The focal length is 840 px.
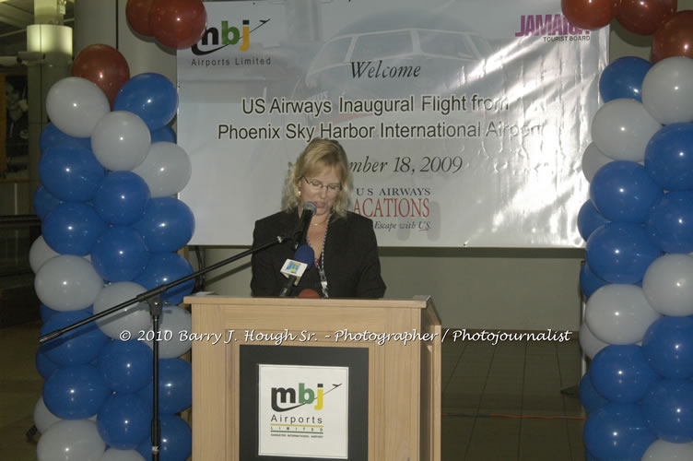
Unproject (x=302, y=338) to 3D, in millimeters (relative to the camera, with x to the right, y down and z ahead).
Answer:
(-126, 312, 2410)

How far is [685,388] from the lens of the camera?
342 cm

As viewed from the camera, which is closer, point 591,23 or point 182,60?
point 591,23

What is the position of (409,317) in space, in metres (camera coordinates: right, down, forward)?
(0.18, 0.25, 2.39)

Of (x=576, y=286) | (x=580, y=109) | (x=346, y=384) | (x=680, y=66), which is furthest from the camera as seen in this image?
(x=576, y=286)

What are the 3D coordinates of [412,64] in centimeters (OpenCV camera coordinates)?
(35, -88, 445)

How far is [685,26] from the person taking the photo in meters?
3.59

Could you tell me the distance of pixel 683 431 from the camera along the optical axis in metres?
3.37

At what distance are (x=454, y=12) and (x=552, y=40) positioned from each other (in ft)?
1.73

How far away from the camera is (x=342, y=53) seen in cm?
450

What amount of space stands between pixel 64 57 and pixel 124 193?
9.74m

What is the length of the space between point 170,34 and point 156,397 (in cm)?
204

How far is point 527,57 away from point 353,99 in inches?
36.9

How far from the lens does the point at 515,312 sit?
8961mm

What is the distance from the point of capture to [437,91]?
442cm

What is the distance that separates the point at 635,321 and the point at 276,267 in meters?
1.56

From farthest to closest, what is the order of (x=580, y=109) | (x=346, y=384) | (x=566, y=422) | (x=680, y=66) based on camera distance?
(x=566, y=422)
(x=580, y=109)
(x=680, y=66)
(x=346, y=384)

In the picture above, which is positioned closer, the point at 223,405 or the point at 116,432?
the point at 223,405

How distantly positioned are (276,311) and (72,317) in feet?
6.47

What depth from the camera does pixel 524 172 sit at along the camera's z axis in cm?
441

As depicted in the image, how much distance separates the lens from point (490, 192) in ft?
14.5

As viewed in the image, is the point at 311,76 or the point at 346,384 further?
the point at 311,76

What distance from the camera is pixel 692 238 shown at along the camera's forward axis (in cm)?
339
